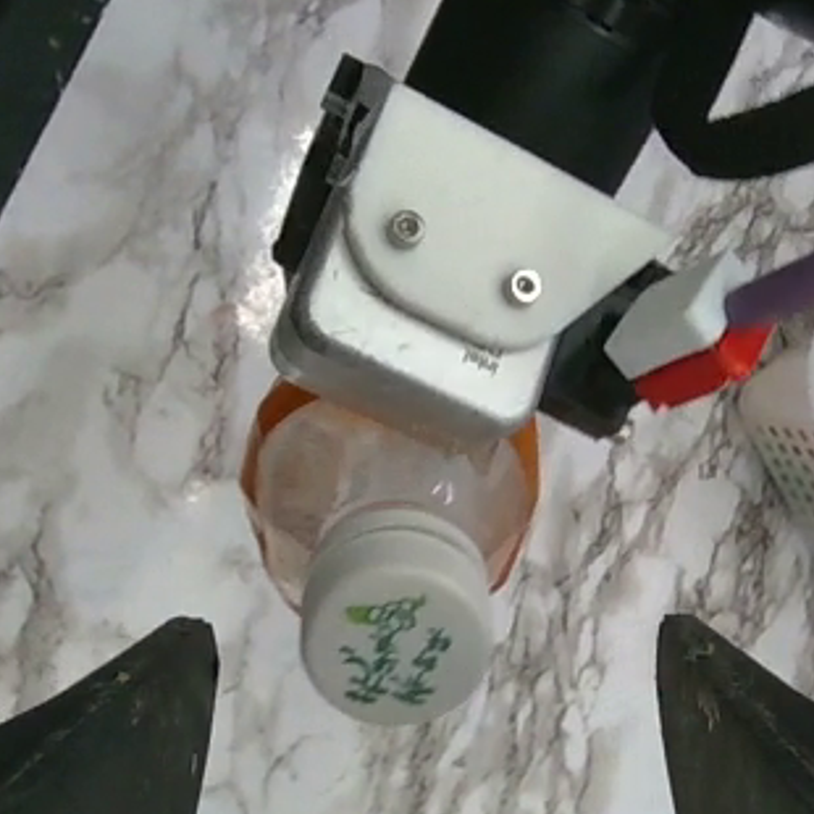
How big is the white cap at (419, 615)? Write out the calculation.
Actual size ≈ 2.8 cm
Edge pixels: (303, 615), (489, 615)
Size in the image = 489 − 303 = 186 px
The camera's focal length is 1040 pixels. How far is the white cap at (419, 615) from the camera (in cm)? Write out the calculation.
Distance = focal length × actual size / size in the image = 1040 × 2.8 / 186 = 15.7 cm
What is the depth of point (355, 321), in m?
0.15
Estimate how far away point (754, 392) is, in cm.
53.5
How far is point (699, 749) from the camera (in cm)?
12.0
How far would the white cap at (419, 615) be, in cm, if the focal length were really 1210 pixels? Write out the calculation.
Distance = focal length × actual size / size in the image = 1210 × 2.8 / 186 = 18.2 cm
